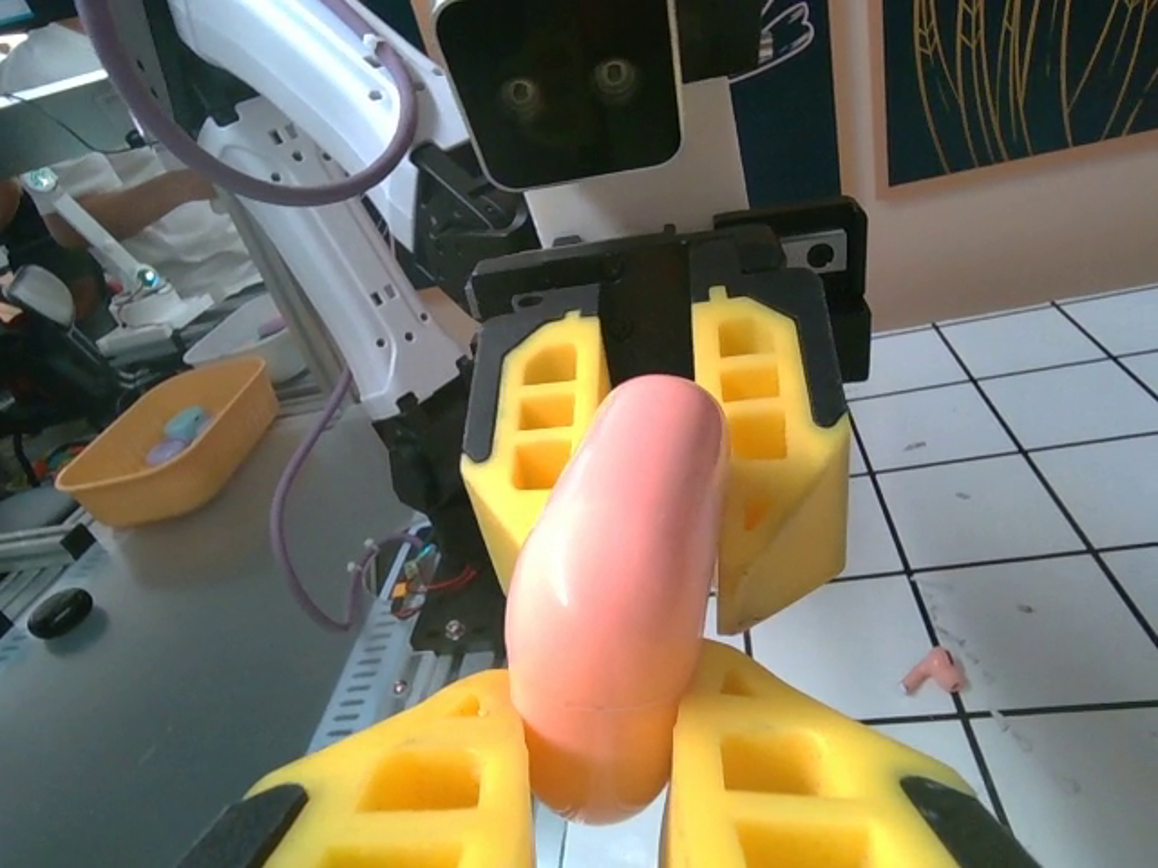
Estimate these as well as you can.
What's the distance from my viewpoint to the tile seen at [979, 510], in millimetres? 456 millimetres.
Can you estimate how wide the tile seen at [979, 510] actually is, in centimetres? 9.5 centimetres.
